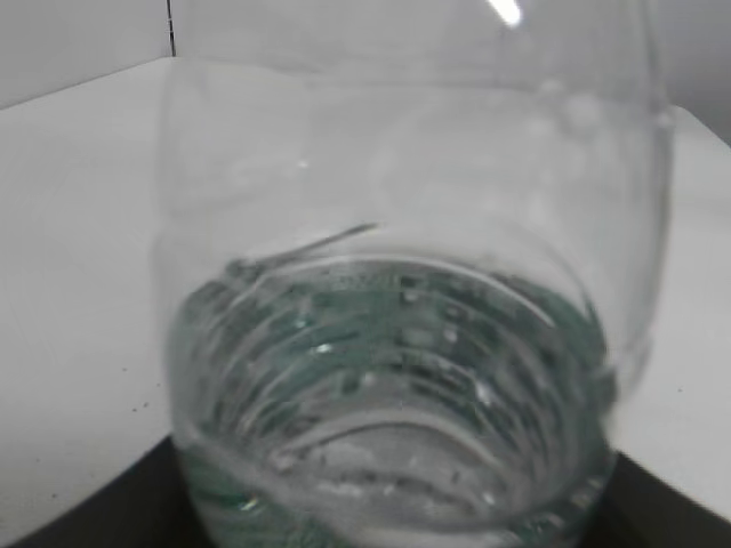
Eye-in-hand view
Q: Tell me the distance between the point at (104, 74) and the point at (109, 419).
Options: 48.3 centimeters | 30.4 centimeters
A: 48.3 centimeters
Q: From the point at (15, 24), how far is the point at (67, 356)?
Options: 133.5 centimeters | 37.1 centimeters | 70.4 centimeters
A: 37.1 centimeters
Q: Is the point at (67, 356) or is the point at (712, 494) the farther one from the camera?
Options: the point at (712, 494) | the point at (67, 356)
A: the point at (67, 356)
Q: Could you work out the distance between the point at (117, 185) and the point at (712, 494)?
Options: 33.3 centimeters | 59.1 centimeters
A: 33.3 centimeters
